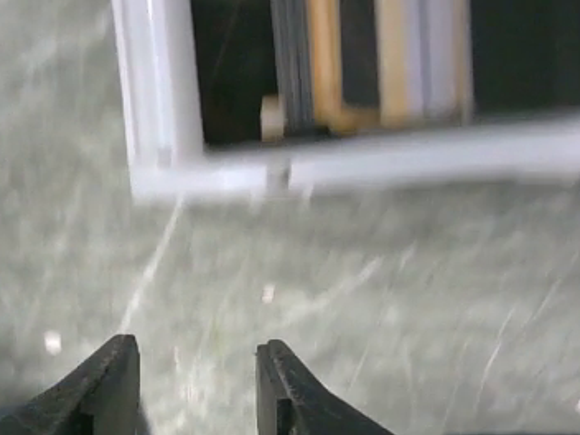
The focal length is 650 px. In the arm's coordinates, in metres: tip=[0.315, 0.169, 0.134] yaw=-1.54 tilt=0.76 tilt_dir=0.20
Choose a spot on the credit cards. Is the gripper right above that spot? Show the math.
Credit cards: pixel (341, 5)
Where the gripper would land: (260, 274)
Offset right in the image ≈ 0.030 m
Offset up in the image ≈ 0.098 m
Image right, in the arm's axes = (cos(yaw), sin(yaw)) = (cos(-1.54), sin(-1.54)) = (0.031, -1.000)
Image up, in the arm's axes = (-sin(yaw), cos(yaw)) = (1.000, 0.031)
Move = offset right × image right + offset up × image up = 0.030 × (0.031, -1.000) + 0.098 × (1.000, 0.031) = (0.099, -0.027) m
Target = tip + move = (0.315, 0.169) + (0.099, -0.027) = (0.414, 0.142) m
Distance to move = √(0.099² + (-0.027)²) = 0.103 m
Lined up (within 0.02 m)? 0.103 ≥ 0.02, so no
